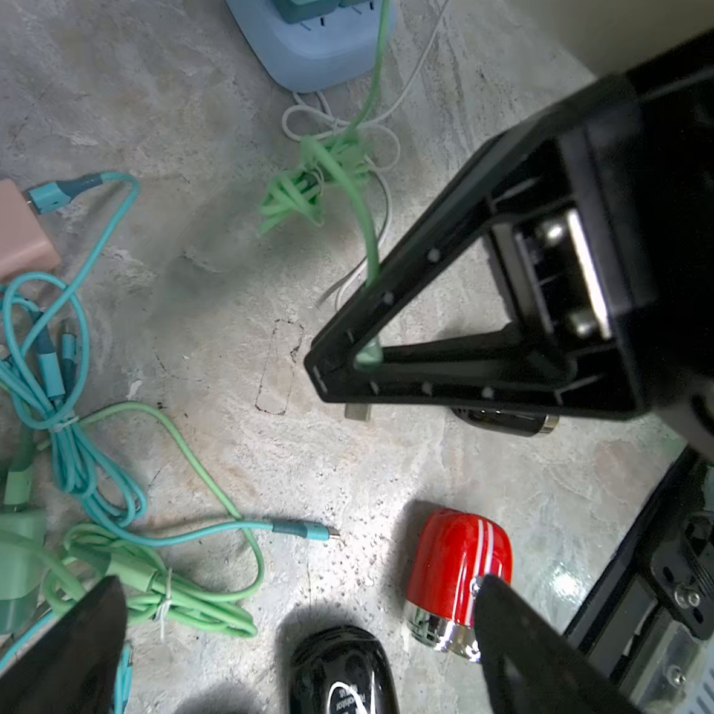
From where the fingers are now, what move reaches the blue socket cube? Give all three directions. Measure in centimeters. Use signs: + is right and down and forward.
=> [+0.8, -13.6, +24.4]
From where the fingers are now, what move reaches the black shaver near (x=340, y=672)? Give all three directions. Measure in centimeters. Count right and down and forward as positive.
=> [+2.0, +13.1, +5.1]
Should you shift left or right to be lined up with the red shaver near (x=458, y=573)?
=> right
